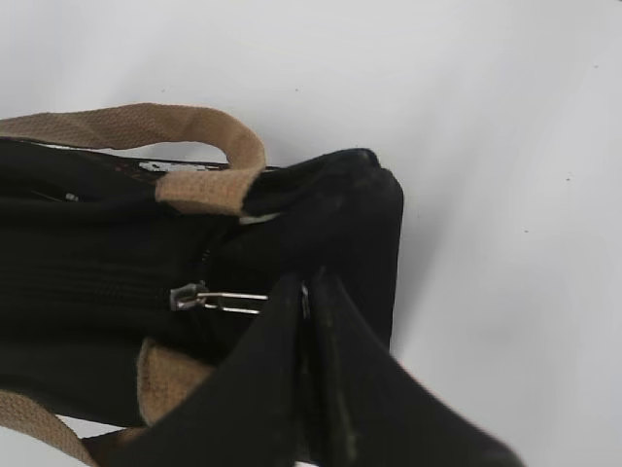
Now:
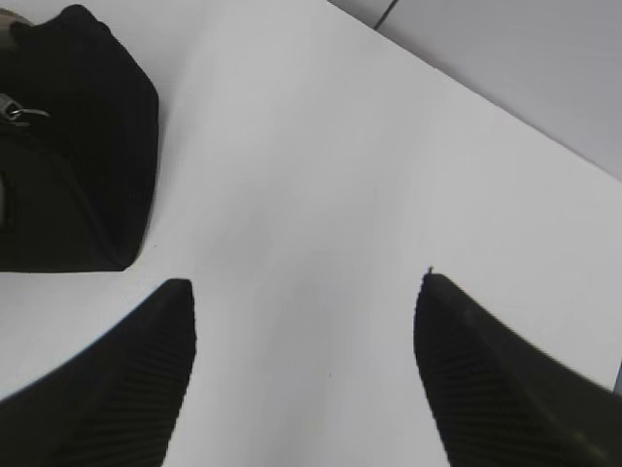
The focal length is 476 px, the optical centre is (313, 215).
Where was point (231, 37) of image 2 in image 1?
[457, 88]
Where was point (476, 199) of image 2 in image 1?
out of view
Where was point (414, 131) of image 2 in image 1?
out of view
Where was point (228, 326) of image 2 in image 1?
out of view
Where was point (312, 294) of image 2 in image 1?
out of view
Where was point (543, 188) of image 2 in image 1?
out of view
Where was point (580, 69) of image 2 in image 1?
out of view
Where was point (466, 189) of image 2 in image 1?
out of view
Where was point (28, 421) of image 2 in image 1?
on the gripper
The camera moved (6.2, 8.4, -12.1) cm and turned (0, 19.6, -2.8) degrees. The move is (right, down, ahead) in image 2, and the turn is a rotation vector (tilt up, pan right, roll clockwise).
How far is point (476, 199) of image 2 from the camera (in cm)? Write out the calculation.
Same point in image 1: out of view, so can't triangulate
Depth by eye: about 46.0 cm
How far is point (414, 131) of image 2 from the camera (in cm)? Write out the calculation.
Same point in image 1: out of view, so can't triangulate
Depth by eye: about 45.6 cm
